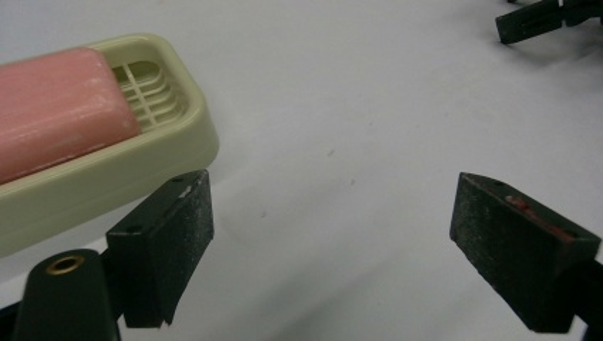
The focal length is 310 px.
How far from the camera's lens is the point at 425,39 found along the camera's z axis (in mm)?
255

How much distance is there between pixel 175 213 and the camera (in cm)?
7.5

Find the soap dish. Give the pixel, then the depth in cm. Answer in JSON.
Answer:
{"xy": [152, 152], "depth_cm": 13.9}

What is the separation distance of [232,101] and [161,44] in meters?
0.05

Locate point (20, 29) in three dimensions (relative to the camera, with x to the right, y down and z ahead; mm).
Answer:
(-202, -102, 221)

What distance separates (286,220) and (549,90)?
22.6 cm

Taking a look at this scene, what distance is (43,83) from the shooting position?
0.13m

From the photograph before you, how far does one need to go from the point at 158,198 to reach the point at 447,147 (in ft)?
0.55

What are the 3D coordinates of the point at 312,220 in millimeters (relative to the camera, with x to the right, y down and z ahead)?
(5, 25, 154)

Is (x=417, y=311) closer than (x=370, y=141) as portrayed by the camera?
Yes

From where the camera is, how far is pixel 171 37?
0.23m

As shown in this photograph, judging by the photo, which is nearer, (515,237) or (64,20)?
(515,237)

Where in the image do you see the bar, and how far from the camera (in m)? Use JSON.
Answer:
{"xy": [57, 107], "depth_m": 0.125}

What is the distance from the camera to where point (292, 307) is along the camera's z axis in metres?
0.13

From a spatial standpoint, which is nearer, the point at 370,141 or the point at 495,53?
the point at 370,141

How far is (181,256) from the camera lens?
7.8 centimetres

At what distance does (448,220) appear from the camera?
160 mm

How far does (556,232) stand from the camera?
63 mm

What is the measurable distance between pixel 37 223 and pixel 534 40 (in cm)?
37.0
